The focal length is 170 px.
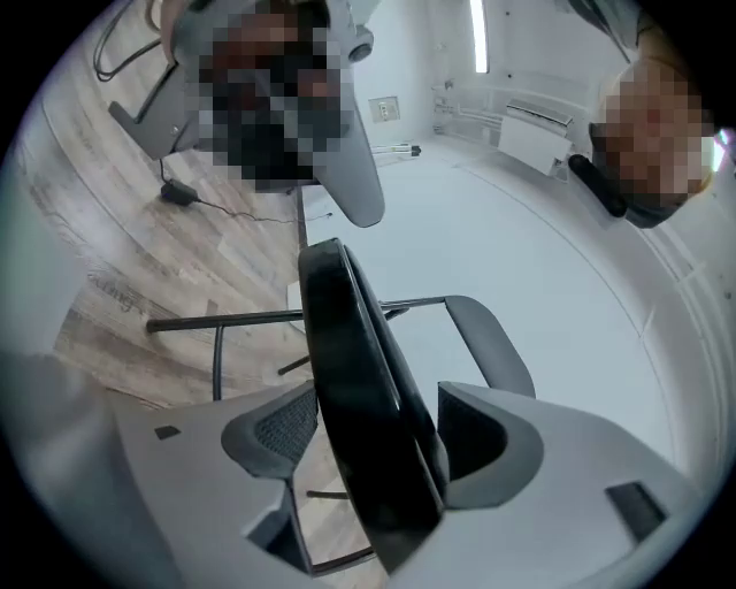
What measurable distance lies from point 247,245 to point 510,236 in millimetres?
1612

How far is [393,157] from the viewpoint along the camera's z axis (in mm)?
2018

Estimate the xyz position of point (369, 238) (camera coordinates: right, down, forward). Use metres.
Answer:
(0.000, -0.423, 1.305)

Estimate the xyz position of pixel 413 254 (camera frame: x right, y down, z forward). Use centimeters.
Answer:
(29.3, -26.0, 112.9)

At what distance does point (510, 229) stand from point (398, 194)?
1.037 metres

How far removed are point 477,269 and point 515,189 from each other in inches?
50.12

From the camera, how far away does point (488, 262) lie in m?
0.971

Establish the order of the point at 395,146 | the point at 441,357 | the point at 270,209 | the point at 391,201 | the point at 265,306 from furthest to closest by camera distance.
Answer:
the point at 395,146 → the point at 391,201 → the point at 270,209 → the point at 441,357 → the point at 265,306

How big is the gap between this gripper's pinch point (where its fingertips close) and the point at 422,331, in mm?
845

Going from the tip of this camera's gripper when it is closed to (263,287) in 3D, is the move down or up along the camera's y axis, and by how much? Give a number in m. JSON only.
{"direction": "up", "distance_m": 0.081}

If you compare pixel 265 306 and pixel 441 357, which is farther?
pixel 441 357

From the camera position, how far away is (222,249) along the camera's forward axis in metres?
0.491

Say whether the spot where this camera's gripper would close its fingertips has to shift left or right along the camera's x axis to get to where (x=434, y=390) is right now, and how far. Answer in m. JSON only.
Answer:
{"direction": "right", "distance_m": 0.305}

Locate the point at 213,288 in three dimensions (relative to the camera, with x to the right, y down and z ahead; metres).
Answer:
(-0.464, -0.016, 0.413)

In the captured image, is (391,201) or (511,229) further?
(391,201)

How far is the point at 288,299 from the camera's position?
0.858 metres

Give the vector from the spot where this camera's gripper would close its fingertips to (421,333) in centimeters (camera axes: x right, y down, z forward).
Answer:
(28.1, 15.6, 78.0)

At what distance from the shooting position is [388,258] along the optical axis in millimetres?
1165

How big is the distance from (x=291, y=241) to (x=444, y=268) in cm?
112.4

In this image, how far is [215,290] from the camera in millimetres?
420

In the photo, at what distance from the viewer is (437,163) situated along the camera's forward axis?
5.915 feet

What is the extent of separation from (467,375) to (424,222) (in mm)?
1093

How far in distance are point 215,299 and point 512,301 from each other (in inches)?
51.75

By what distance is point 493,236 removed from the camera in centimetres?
106.0

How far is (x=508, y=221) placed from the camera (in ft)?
3.616

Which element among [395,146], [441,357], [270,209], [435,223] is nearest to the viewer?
[441,357]
